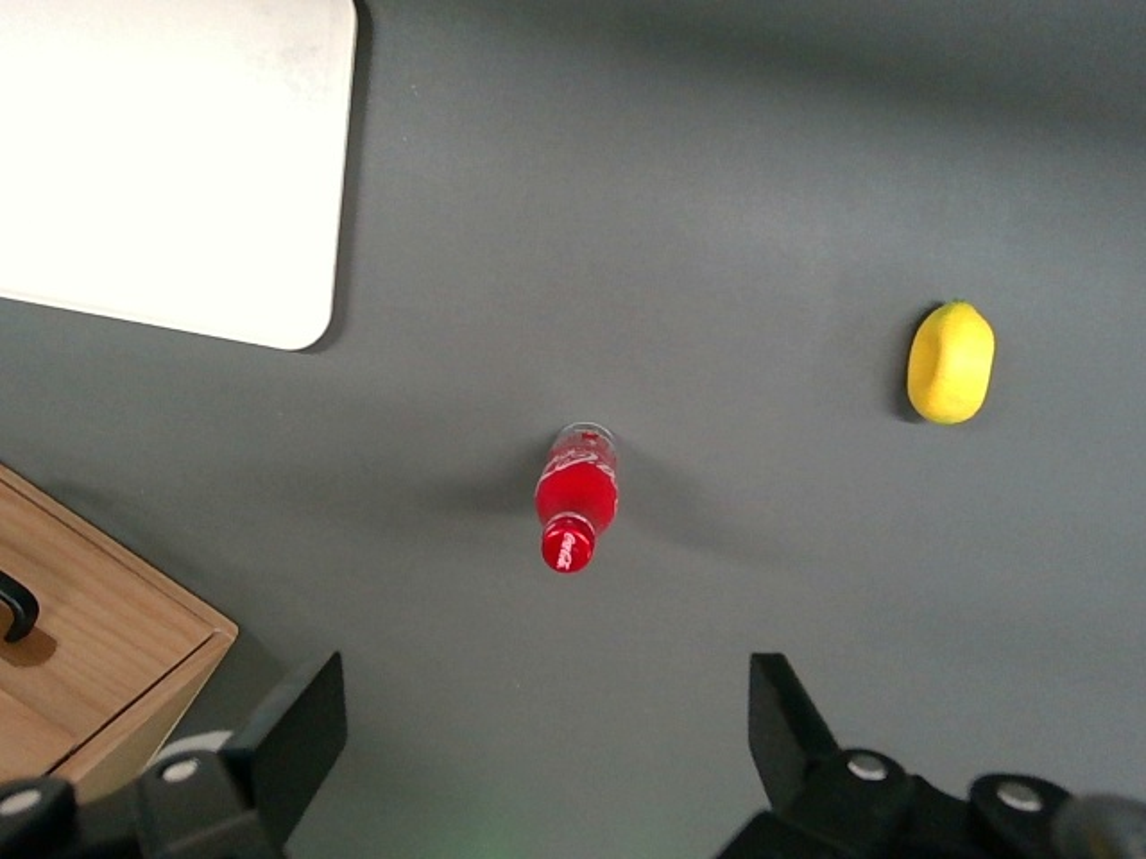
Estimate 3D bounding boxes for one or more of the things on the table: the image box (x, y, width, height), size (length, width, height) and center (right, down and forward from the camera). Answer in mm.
1. red soda bottle: [535, 422, 83, 151], [46, 42, 189], [5, 31, 450] mm
2. yellow lemon: [908, 301, 88, 123], [83, 42, 52], [262, -49, 482] mm

